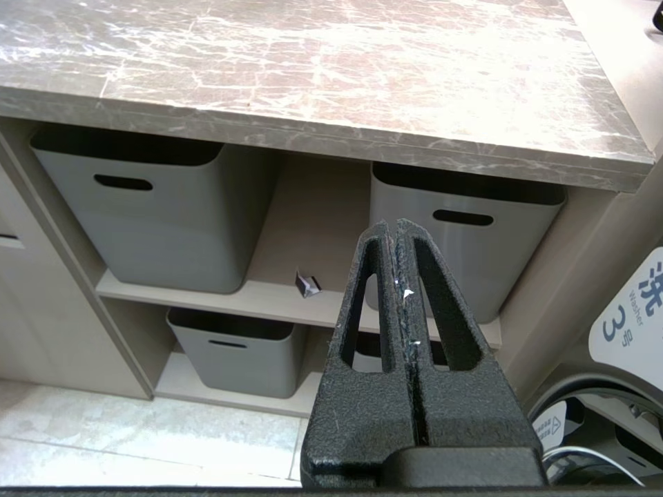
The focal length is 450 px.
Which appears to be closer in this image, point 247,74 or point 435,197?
point 247,74

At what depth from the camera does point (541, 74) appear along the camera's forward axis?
51.4 cm

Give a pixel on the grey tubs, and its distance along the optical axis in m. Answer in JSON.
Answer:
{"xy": [168, 206], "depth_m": 0.634}

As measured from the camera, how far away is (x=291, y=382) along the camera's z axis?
3.401ft

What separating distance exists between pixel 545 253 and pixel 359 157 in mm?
325

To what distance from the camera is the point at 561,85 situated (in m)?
0.50

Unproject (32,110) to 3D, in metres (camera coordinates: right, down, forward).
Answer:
(-0.304, -0.141, 0.470)

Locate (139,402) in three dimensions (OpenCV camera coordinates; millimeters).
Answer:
(-471, 377, 1121)

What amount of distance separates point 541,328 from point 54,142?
709mm

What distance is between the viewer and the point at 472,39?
1.875 feet

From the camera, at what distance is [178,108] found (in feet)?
1.45

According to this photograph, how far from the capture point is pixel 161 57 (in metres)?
0.50

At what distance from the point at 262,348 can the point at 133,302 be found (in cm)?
28.6

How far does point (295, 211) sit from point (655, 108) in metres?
0.66

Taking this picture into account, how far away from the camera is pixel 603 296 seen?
0.53 m

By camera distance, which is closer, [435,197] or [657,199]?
[657,199]

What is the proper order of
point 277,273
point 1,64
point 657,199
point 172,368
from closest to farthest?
point 657,199
point 1,64
point 277,273
point 172,368

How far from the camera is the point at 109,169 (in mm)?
589
